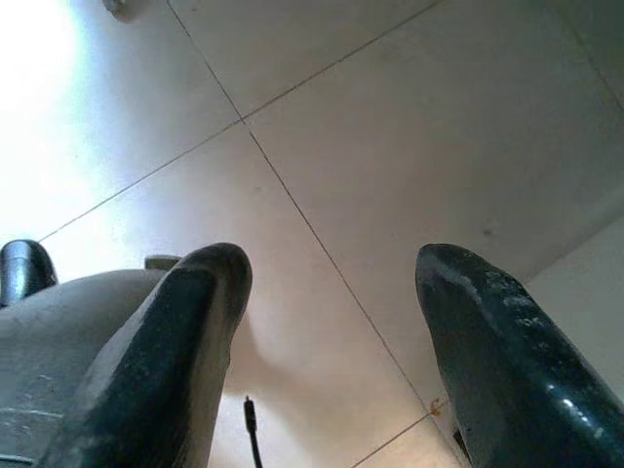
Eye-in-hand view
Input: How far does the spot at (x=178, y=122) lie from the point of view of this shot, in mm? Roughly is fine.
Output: 629
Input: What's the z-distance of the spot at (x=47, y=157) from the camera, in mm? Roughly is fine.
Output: 616
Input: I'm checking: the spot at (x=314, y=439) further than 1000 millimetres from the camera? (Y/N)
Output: N
